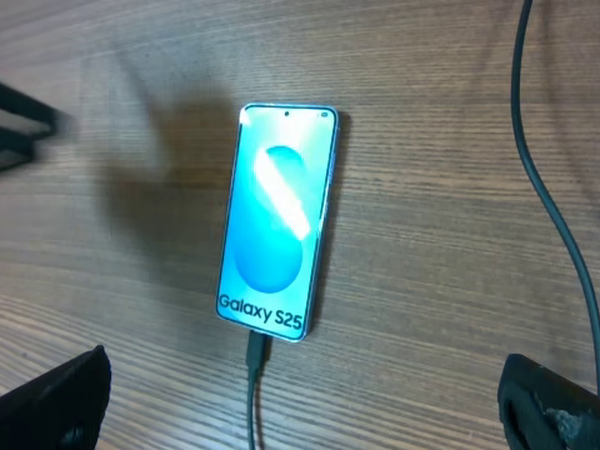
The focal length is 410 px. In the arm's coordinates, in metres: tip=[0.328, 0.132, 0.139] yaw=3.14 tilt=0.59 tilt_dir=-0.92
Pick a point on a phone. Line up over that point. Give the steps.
Phone: pixel (281, 175)
Where the gripper would land: (404, 292)
Error right in the image ≈ -0.077 m
Error up in the image ≈ 0.071 m
Image right, in the arm's axes = (cos(yaw), sin(yaw)) = (cos(3.14), sin(3.14)) = (-1.000, 0.002)
Image up, in the arm's axes = (-sin(yaw), cos(yaw)) = (-0.002, -1.000)
Move = error right × image right + error up × image up = -0.077 × (-1.000, 0.002) + 0.071 × (-0.002, -1.000) = (0.077, -0.071) m
Goal = tip + move = (0.328, 0.132) + (0.077, -0.071) = (0.405, 0.061) m
Distance to move = √(0.077² + (-0.071)²) = 0.105 m
Already lined up (within 0.02 m)? 0.105 ≥ 0.02, so no
